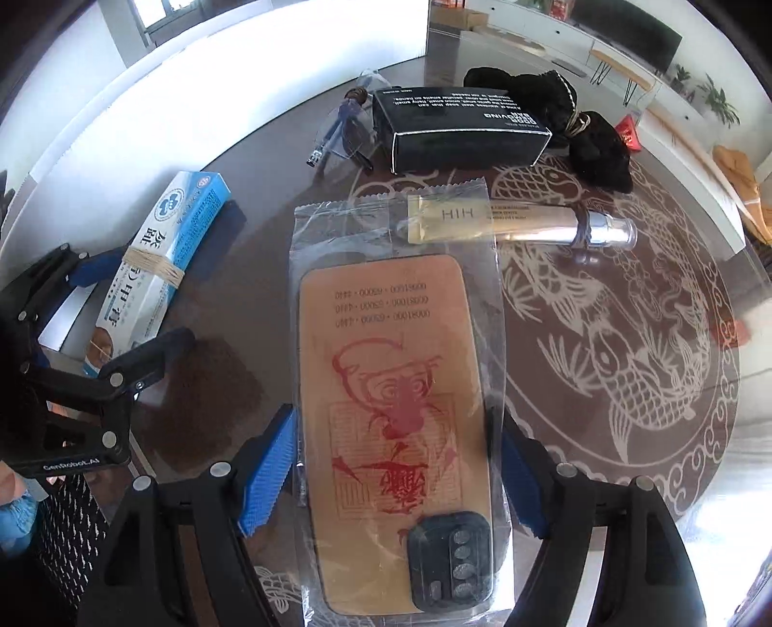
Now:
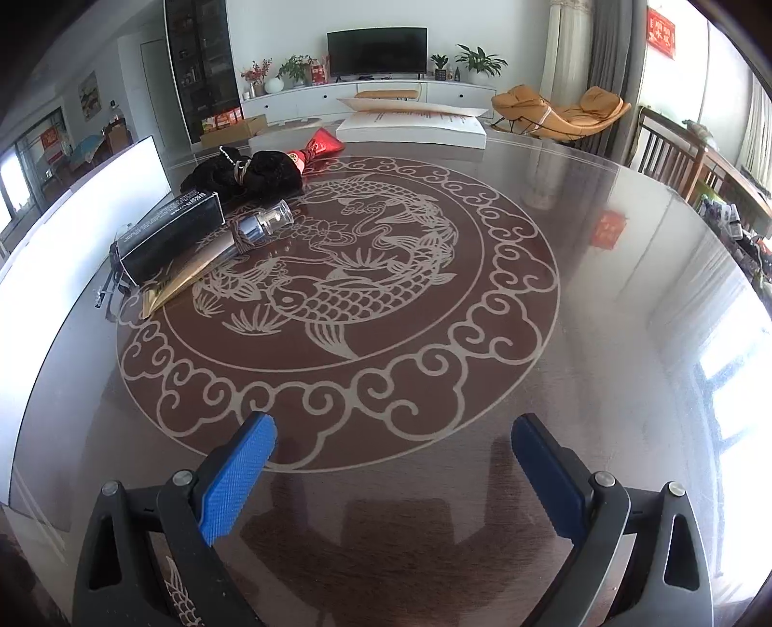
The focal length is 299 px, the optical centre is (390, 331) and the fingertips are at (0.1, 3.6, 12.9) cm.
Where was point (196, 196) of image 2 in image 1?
[520, 113]
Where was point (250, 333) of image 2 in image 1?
[565, 380]
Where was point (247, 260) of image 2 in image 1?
[569, 258]
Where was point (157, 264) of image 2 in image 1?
[432, 162]
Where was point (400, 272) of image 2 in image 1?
[675, 388]
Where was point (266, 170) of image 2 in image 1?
[611, 150]
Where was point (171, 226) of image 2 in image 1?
[487, 135]
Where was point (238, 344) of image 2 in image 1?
[550, 386]
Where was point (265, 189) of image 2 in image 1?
[596, 166]
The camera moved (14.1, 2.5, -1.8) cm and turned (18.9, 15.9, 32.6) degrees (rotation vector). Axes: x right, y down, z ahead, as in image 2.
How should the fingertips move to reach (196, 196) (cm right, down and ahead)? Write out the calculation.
Same point in image 1: (520, 113)
Lens distortion: too large to triangulate
Estimated depth ≈ 21.1 cm
Right of the camera ≈ -17.9 cm
Down from the camera ≈ -12.5 cm
Offset = (right, down, depth) - fingertips = (-17.9, -12.5, 21.1) - (0.1, 3.6, 12.9) = (-18.0, -16.1, 8.2) cm
Is that point where the fingertips would close? no
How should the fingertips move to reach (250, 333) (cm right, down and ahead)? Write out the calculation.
Same point in image 1: (565, 380)
Lens distortion: too large to triangulate
Estimated depth ≈ 15.7 cm
Right of the camera ≈ -8.0 cm
Down from the camera ≈ 0.1 cm
Offset = (right, down, depth) - fingertips = (-8.0, 0.1, 15.7) - (0.1, 3.6, 12.9) = (-8.1, -3.5, 2.8) cm
Is that point where the fingertips would close? no
